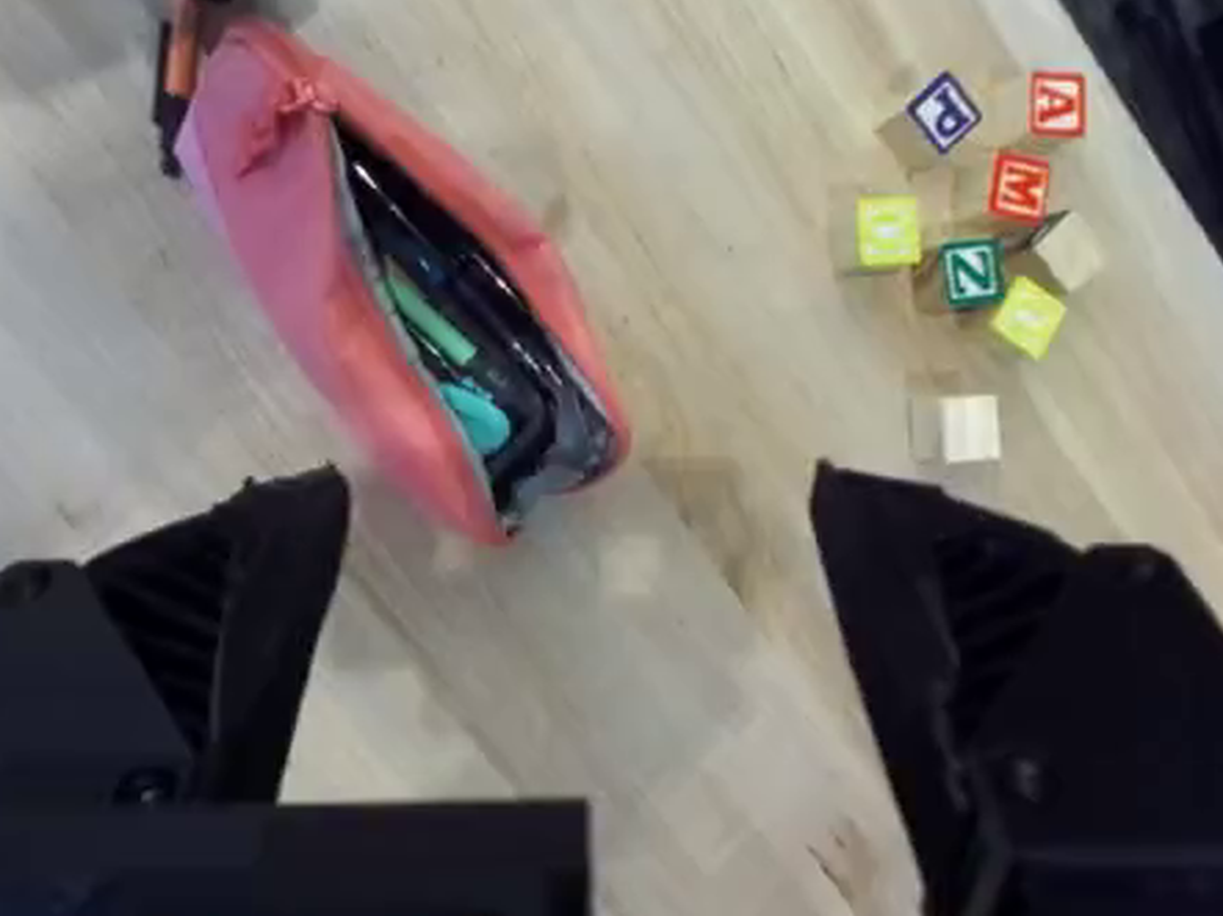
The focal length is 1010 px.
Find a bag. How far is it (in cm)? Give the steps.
Position in the image: (410, 280)
Edge pixels: (219, 48), (572, 489)
Span in pixels = √((572 − 219)² + (489 − 48)²) = 565 px
Real span ≈ 21.6 cm
Depth = focal length × real span ÷ span in pixels = 1010 × 21.6 ÷ 565 = 38.6 cm
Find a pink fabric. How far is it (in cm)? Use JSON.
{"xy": [258, 139], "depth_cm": 36.5}
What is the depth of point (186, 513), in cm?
43.6
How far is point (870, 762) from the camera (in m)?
0.497
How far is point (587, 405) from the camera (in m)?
0.405
